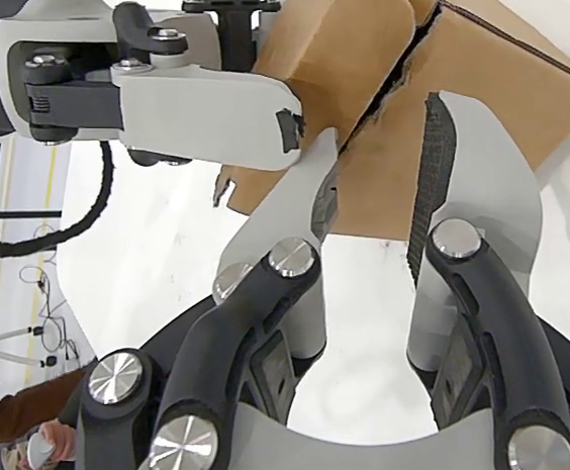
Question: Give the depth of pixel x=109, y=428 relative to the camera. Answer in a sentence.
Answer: The depth of pixel x=109, y=428 is 8.0 centimetres.

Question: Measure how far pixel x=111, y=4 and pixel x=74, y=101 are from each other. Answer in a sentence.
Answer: From pixel x=111, y=4 to pixel x=74, y=101 it is 55.9 centimetres.

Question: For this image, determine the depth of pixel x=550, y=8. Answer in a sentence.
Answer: From where the picture was taken, pixel x=550, y=8 is about 16.4 centimetres away.

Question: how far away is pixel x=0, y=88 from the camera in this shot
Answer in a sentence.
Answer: From the lens, pixel x=0, y=88 is about 16.1 centimetres away.

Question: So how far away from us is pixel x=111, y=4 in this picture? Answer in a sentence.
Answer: Relative to the camera, pixel x=111, y=4 sits at a depth of 60.2 centimetres.

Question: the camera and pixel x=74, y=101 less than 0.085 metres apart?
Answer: nope

